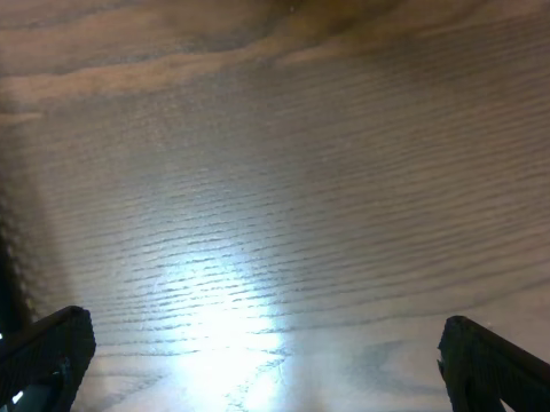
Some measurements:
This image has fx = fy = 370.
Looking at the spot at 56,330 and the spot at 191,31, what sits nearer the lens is the spot at 56,330.
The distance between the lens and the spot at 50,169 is twenty-two centimetres.
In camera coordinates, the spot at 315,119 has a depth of twenty-one centimetres.
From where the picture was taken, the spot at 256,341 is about twenty-four centimetres away.
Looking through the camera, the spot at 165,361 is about twenty-five centimetres away.
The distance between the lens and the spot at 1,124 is twenty-one centimetres.
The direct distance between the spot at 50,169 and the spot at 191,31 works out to twelve centimetres.
